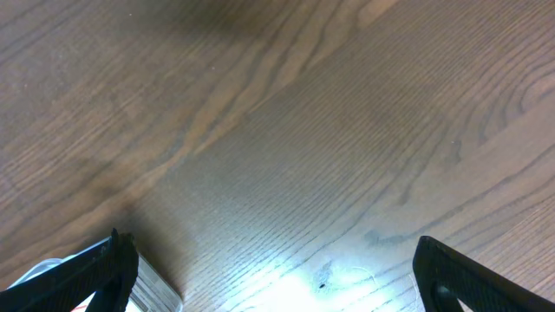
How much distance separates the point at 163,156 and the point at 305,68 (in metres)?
0.177

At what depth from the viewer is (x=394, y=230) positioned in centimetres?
30.6

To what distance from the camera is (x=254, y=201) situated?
301 millimetres

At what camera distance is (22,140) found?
0.294m

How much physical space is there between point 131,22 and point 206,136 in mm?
142

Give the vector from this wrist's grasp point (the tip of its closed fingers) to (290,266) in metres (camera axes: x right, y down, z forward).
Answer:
(0.017, 0.087, 0.211)

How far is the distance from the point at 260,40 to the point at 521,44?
0.913 feet

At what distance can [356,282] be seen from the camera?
30.8 cm

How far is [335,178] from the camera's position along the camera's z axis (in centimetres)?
30.2

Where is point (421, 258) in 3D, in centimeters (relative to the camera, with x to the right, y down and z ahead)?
(4.8, 3.4, 9.2)

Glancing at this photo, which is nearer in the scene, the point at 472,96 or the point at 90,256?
the point at 90,256

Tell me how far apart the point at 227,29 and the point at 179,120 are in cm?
10.8

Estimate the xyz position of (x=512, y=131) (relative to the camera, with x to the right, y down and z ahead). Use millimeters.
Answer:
(258, -26, 302)

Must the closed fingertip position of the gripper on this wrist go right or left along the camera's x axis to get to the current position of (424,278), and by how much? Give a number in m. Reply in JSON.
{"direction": "right", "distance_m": 0.048}

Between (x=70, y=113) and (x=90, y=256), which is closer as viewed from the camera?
(x=90, y=256)

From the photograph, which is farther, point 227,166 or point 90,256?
point 227,166

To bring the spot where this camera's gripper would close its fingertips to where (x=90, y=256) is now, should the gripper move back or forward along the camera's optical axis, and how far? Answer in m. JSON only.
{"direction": "back", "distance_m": 0.021}

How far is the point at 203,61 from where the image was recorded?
0.293 m

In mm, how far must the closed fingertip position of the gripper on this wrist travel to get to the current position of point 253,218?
211

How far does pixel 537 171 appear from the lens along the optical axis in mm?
305

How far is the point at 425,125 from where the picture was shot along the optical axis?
300 millimetres

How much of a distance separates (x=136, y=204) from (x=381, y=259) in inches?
10.74

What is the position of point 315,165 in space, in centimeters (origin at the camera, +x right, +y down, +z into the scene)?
(4.3, 1.1, 30.1)

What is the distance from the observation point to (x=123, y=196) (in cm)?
29.9

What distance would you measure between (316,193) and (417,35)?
0.653 ft
